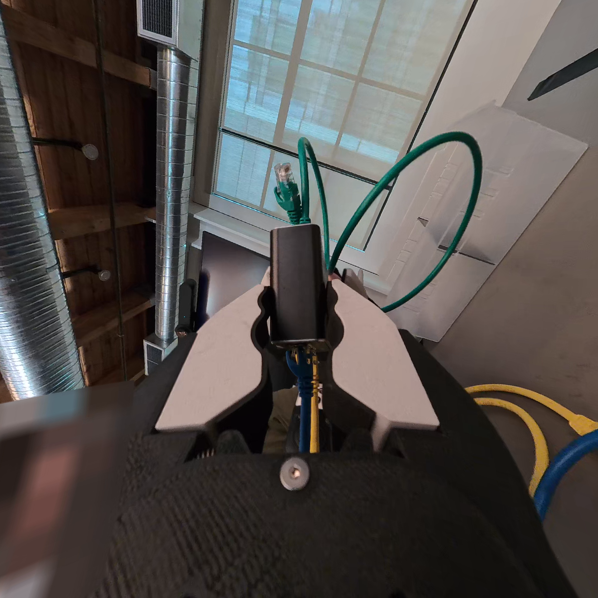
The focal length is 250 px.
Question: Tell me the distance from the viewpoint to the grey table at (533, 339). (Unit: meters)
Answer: Approximately 0.217m.

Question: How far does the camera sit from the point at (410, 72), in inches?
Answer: Approximately 86.9in.

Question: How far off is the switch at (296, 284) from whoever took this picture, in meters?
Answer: Approximately 0.127m.

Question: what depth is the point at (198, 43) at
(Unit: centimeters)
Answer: Approximately 200.9cm.

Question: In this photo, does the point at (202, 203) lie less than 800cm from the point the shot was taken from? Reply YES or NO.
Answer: YES.

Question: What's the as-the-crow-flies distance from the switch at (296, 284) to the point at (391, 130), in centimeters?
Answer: Approximately 294.2cm.

